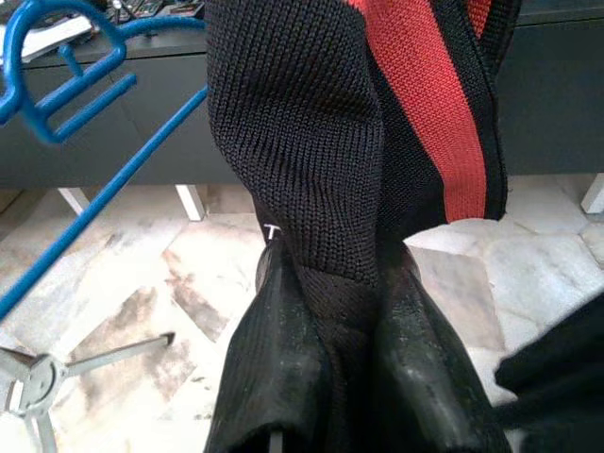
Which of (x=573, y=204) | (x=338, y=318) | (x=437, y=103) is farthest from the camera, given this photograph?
(x=573, y=204)

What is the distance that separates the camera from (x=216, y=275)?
0.987 m

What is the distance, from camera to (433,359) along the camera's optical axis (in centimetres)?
5.5

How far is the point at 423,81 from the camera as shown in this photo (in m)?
0.082

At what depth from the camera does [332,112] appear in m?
0.068

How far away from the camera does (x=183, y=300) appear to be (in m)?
0.950

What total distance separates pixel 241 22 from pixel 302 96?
0.015 m

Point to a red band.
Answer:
(415, 105)

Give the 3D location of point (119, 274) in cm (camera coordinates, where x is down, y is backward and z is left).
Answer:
(13.1, -103.6, 50.6)

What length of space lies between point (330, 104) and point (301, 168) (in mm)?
13

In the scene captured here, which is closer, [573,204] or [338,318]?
[338,318]

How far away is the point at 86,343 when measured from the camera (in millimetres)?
902

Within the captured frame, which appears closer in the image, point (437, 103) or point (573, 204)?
point (437, 103)

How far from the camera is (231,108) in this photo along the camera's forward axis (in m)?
0.066

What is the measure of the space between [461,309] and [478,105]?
2.727 feet

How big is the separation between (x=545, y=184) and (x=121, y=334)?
45.66 inches

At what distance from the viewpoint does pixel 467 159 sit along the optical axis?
0.091 meters

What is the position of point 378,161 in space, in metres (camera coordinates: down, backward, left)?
(-0.012, -0.071, -0.014)
